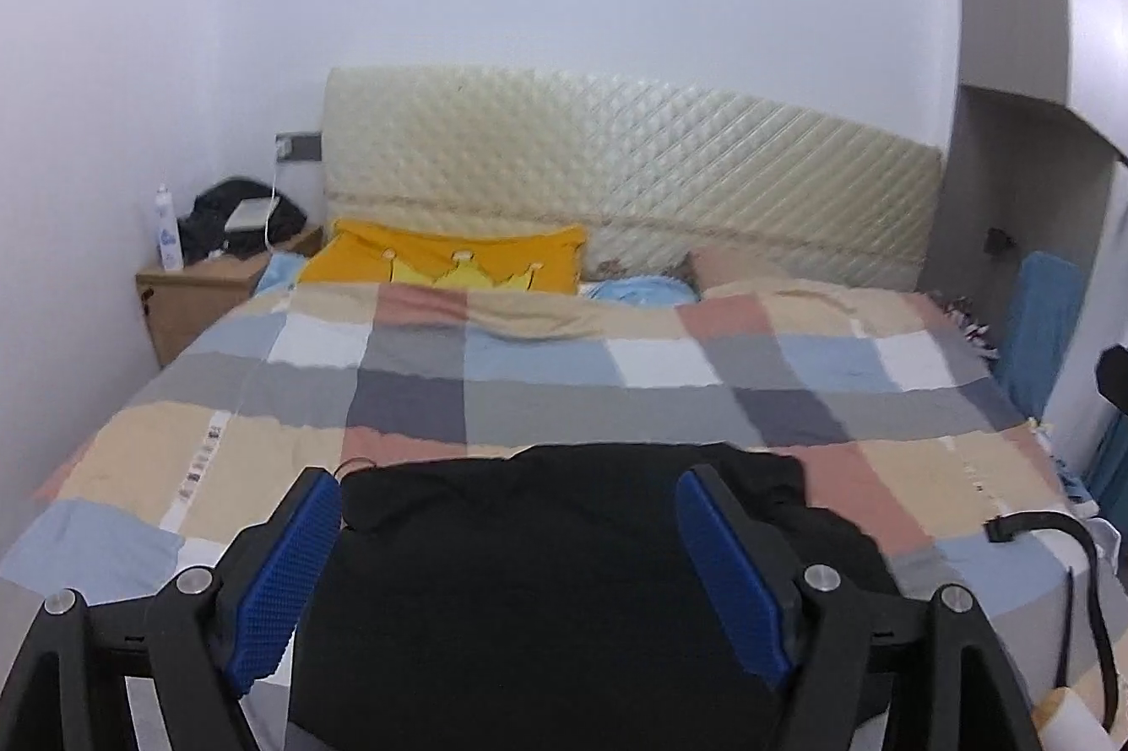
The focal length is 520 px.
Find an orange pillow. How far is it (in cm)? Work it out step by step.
Pixel: (365, 251)
Edges: (322, 250), (579, 260)
Size in pixels = sqrt((579 - 322)**2 + (260 - 250)**2) = 257 px
Physical size ~ 60.6 cm
Distance = focal length * physical size / size in pixels = 520 * 60.6 / 257 = 122.6 cm
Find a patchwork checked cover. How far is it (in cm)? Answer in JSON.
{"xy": [862, 384], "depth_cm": 85.8}
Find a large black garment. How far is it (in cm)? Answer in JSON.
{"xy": [510, 628], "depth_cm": 31.1}
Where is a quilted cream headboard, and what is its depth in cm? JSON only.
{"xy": [655, 167], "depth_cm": 121.3}
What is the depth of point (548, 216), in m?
1.286
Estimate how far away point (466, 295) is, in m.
1.015
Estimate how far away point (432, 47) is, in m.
1.229
